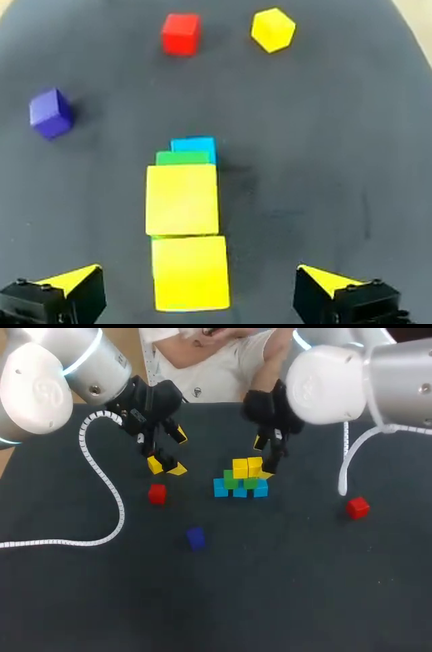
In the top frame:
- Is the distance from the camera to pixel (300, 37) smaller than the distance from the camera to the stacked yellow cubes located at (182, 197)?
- No
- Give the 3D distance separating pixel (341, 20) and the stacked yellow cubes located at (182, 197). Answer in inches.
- ~12.7in
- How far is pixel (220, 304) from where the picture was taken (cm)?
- ~9.4cm
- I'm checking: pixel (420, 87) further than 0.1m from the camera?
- Yes
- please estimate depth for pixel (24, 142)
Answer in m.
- ~0.214m
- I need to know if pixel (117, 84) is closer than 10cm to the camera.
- No
